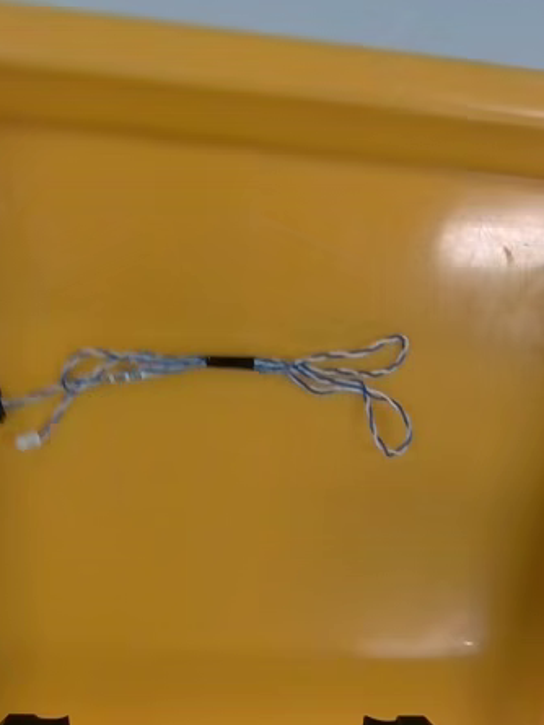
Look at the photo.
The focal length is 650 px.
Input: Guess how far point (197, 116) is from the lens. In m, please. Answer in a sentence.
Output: It's 0.223 m away.
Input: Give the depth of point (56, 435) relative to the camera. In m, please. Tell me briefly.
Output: About 0.254 m from the camera.
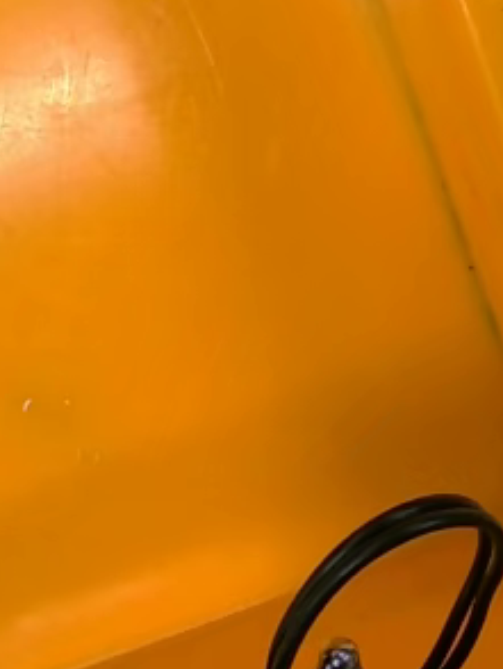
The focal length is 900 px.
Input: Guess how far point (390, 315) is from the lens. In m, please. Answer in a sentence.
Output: It's 0.228 m away.
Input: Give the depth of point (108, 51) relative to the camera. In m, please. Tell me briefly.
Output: About 0.217 m from the camera.
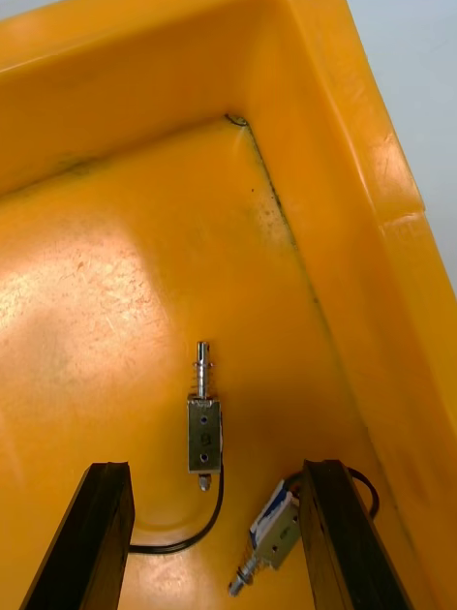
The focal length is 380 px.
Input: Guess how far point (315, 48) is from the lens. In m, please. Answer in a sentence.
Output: It's 0.110 m away.
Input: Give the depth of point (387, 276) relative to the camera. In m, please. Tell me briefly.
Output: About 0.118 m from the camera.
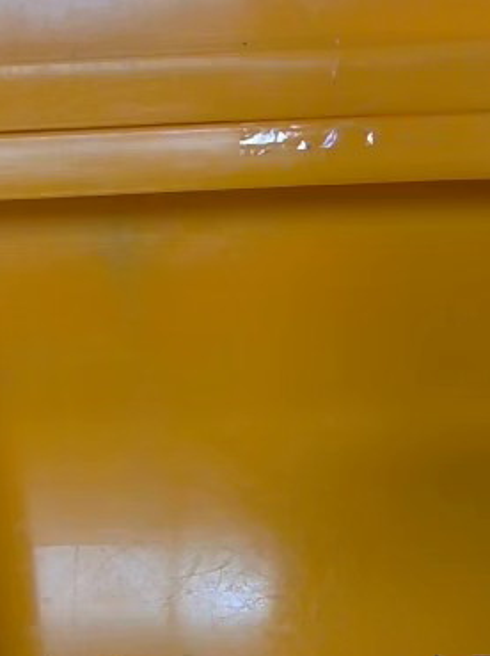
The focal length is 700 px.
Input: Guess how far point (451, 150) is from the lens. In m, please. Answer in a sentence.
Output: It's 0.160 m away.
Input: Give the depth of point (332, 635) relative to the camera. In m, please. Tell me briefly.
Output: About 0.276 m from the camera.
